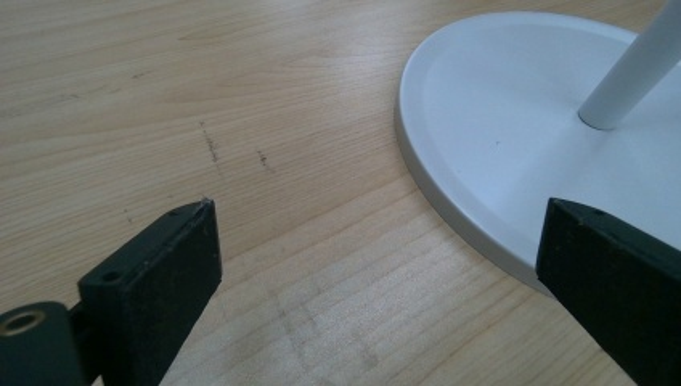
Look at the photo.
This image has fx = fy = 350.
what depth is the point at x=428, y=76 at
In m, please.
0.197 metres
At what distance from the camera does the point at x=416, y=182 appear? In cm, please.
16.9 centimetres
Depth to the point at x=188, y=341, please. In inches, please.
4.9 inches
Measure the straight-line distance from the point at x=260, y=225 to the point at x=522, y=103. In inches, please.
6.0 inches
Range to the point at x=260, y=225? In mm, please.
153 millimetres
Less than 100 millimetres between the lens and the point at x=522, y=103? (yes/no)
No
